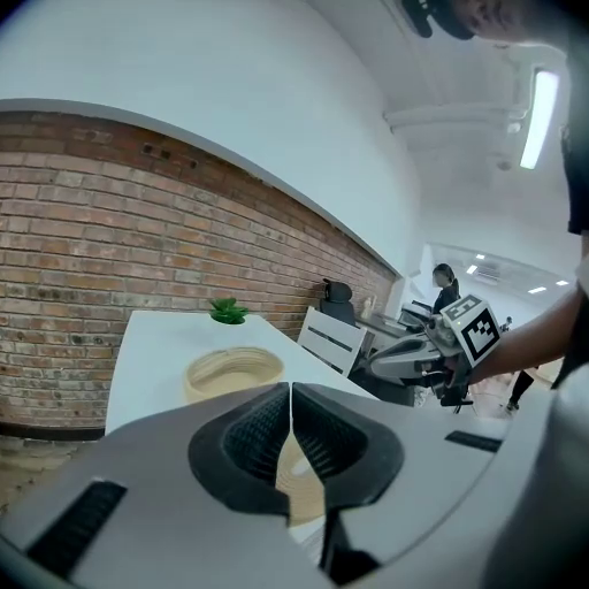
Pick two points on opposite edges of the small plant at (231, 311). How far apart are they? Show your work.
Real size ≈ 11.0 cm
Endpoints: (211, 311), (247, 311)
Size in pixels = 247 - 211 = 36 px
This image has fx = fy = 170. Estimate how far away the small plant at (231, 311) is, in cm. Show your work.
Depth = focal length × real size / size in pixels = 170 × 11.0 / 36 = 51.9 cm
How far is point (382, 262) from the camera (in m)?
1.97
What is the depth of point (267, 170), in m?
0.66
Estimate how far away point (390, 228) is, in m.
1.70
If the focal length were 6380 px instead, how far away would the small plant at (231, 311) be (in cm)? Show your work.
Depth = focal length × real size / size in pixels = 6380 × 11.0 / 36 = 1949.4 cm
